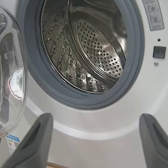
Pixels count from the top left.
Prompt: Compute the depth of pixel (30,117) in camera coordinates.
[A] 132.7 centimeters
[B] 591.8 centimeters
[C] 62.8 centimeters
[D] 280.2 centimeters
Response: C

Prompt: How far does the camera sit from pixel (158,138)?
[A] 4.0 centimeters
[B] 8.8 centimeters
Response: B

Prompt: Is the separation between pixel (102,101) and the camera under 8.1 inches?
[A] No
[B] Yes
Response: A

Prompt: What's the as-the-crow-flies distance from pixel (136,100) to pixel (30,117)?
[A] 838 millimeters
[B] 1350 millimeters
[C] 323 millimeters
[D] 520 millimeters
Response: C

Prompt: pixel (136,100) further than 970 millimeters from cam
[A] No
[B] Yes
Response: A

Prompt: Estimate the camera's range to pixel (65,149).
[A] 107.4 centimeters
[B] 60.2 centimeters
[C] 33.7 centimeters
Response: B

